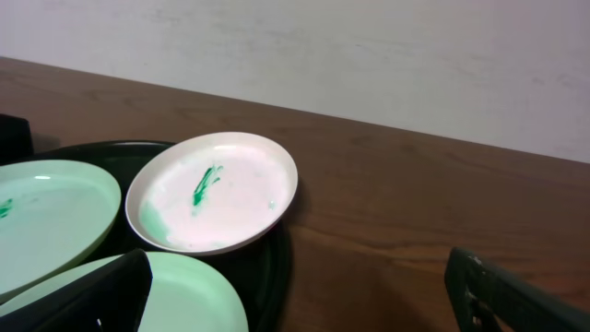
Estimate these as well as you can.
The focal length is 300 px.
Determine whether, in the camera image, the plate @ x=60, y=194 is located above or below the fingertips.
Above.
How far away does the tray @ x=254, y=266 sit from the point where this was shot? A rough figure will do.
11 in.
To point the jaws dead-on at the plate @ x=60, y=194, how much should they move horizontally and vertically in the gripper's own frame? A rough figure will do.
Left by 10 in and down by 4 in.
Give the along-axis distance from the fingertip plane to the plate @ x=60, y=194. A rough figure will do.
8 in.
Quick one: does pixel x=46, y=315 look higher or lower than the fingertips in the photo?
Lower.
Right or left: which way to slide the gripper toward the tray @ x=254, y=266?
Left.
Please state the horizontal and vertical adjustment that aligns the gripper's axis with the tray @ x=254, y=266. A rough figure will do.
Left by 1 in and down by 5 in.
